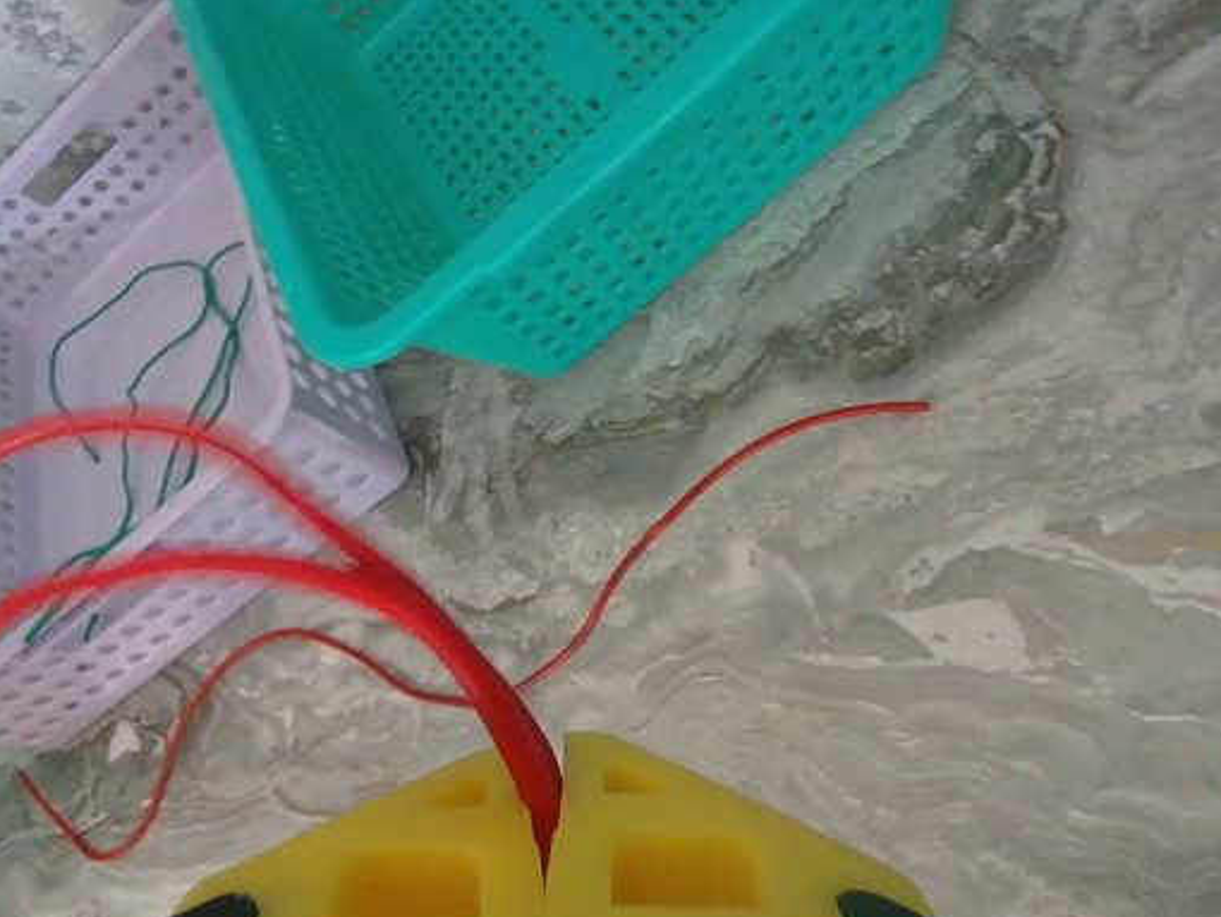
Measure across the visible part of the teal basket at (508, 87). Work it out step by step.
Actual size ≈ 25.0 cm
Opposite edges: (216, 117), (865, 117)
Size in pixels = 865 - 216 = 649 px
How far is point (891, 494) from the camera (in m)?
0.28
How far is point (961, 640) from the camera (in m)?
0.26
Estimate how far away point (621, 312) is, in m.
0.35
